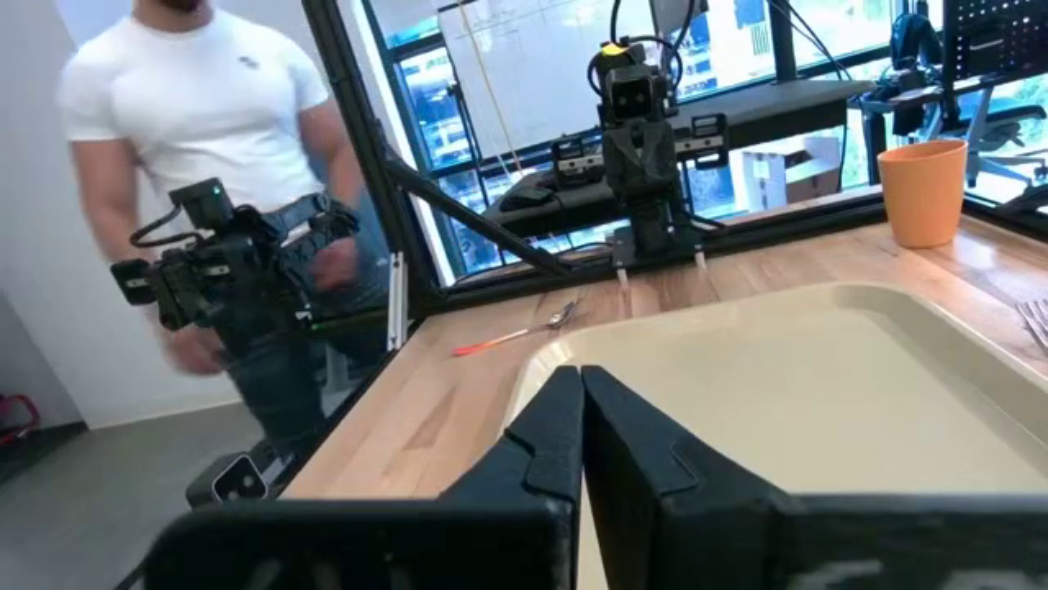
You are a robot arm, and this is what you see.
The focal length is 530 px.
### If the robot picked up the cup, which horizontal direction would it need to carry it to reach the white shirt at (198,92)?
left

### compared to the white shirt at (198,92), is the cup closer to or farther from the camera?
closer

